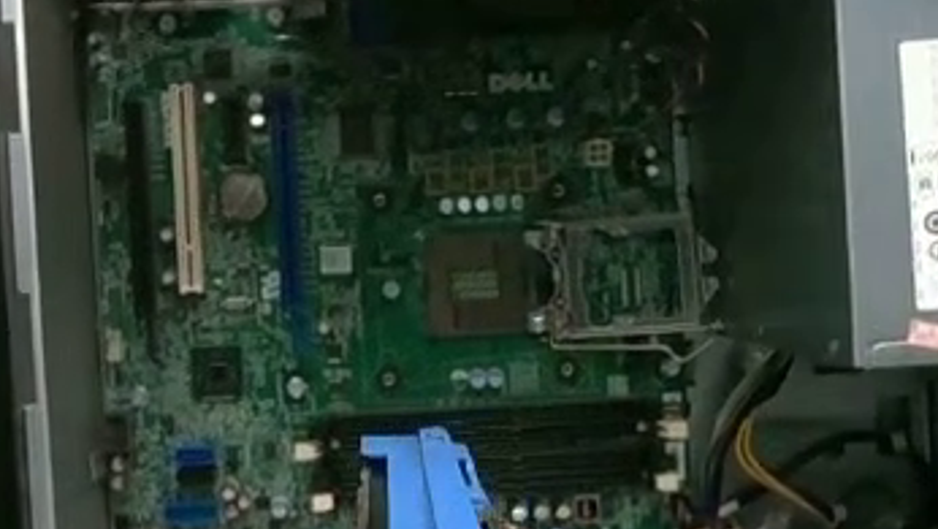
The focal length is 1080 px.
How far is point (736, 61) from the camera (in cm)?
39.3
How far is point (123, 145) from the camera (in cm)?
44.8
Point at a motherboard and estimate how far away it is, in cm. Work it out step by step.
Pixel: (418, 229)
Endpoints: (102, 295), (701, 274)
Size in the image = √((701 - 102)² + (295 - 274)²) = 599 px
Actual size ≈ 24.6 cm
Depth = focal length × actual size / size in the image = 1080 × 24.6 / 599 = 44.4 cm
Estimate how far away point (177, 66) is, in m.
0.448
